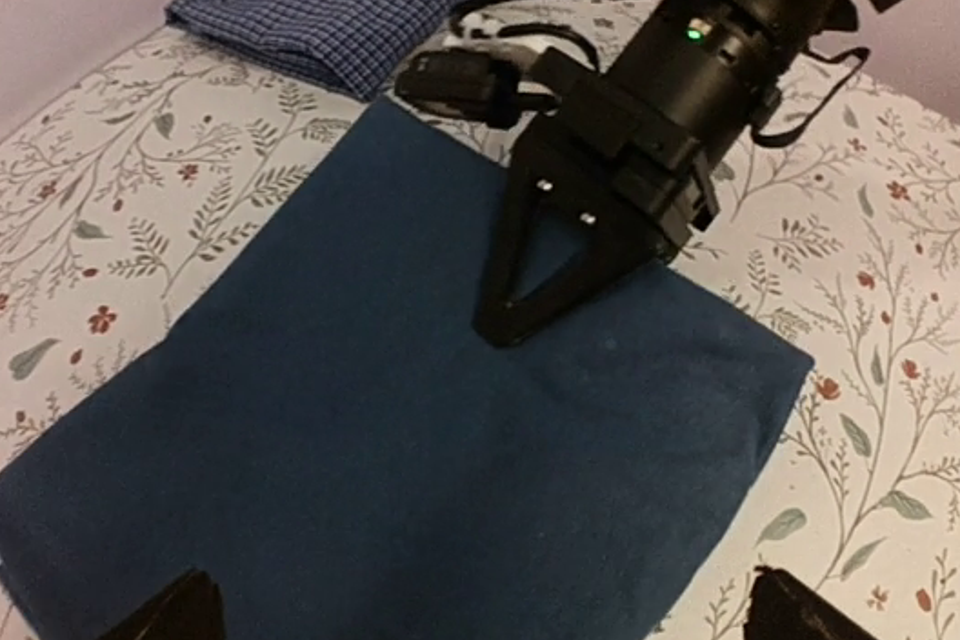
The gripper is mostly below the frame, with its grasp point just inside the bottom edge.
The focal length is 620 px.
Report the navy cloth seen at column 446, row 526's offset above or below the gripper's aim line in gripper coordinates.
7.4 cm down.
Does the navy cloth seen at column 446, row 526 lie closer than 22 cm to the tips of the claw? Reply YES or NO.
YES.
